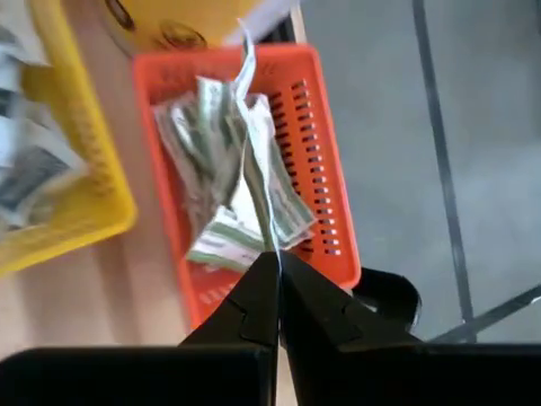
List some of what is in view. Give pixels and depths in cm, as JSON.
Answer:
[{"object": "orange basket", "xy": [326, 147], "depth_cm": 23.2}]

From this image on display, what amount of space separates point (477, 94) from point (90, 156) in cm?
198.8

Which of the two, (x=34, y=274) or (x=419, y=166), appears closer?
(x=34, y=274)

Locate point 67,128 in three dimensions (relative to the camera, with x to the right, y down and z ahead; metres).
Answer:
(-0.115, -0.042, 0.197)

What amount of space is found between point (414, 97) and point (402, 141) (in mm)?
203

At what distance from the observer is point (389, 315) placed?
0.283 m

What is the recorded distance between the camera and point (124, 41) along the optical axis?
21.0 cm

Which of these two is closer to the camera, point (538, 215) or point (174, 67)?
point (174, 67)

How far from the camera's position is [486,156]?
182.4 cm

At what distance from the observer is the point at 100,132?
16.5 centimetres

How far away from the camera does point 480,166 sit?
70.83 inches

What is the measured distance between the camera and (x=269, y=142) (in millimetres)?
245

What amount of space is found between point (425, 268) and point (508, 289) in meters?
0.636

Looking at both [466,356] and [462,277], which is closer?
[466,356]

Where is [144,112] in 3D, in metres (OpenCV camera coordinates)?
(-0.062, -0.045, 0.176)

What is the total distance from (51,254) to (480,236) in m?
1.975

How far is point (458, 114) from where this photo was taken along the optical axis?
1.720 meters

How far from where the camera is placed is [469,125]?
1756mm
